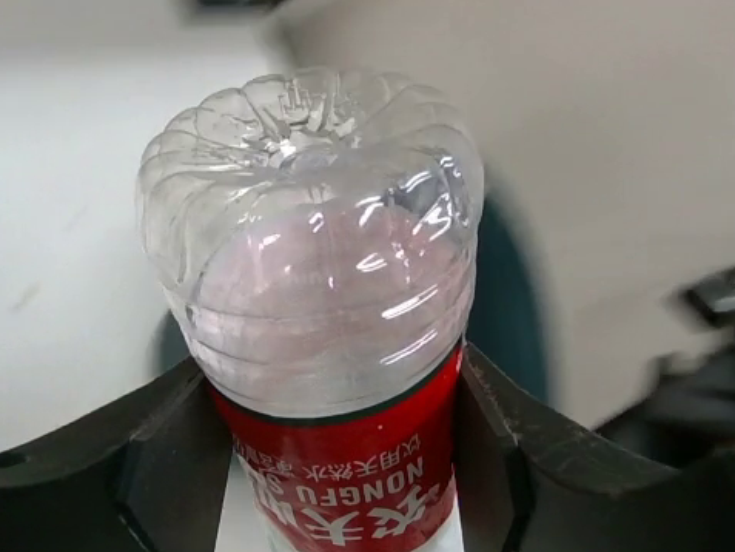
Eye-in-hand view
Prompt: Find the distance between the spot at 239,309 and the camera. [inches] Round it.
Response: Around 4 inches

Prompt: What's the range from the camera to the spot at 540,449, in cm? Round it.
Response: Around 8 centimetres

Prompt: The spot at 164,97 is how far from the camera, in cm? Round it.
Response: Around 54 centimetres

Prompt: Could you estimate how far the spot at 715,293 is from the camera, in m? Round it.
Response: Around 0.48 metres

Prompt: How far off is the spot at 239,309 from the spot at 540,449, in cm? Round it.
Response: Around 5 centimetres

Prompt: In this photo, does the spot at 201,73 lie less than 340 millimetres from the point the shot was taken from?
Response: No

